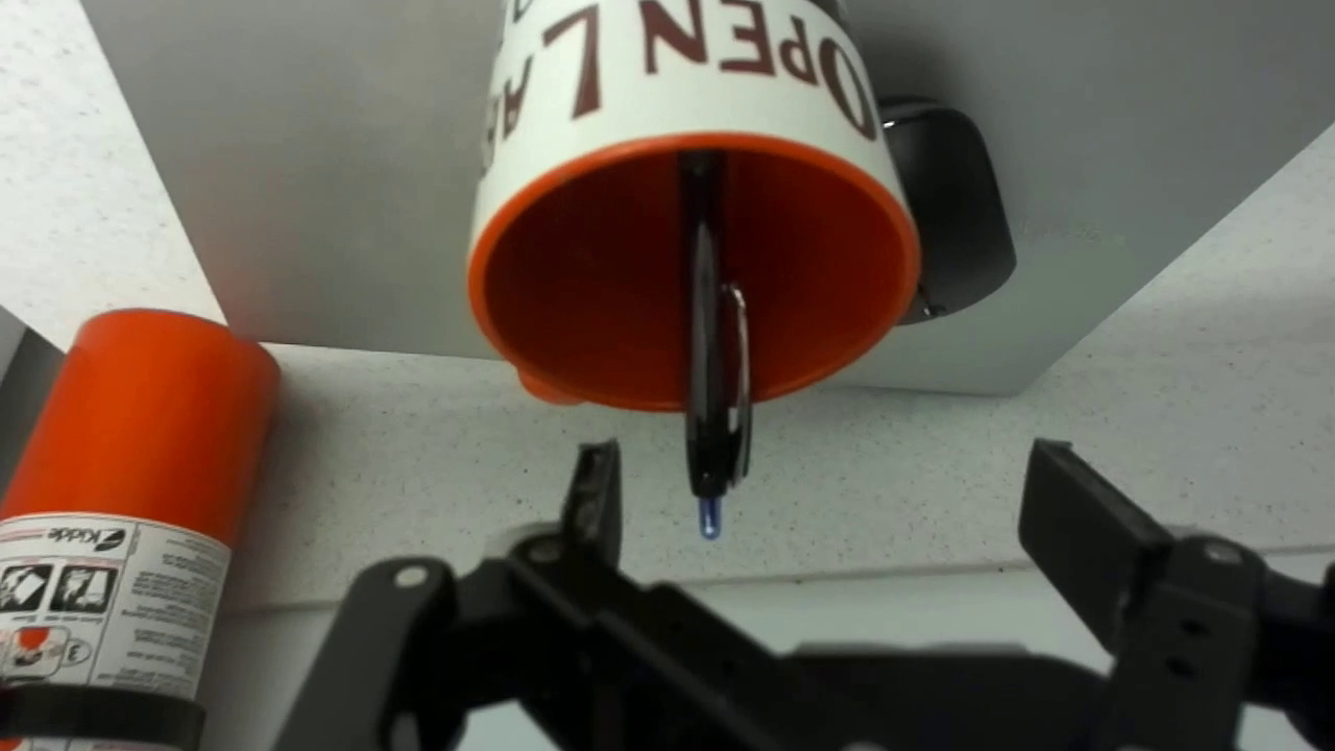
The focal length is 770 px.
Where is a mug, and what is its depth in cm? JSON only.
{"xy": [651, 79], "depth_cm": 11.7}
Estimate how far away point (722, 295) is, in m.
0.163
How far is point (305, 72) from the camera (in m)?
0.208
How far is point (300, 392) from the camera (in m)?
0.383
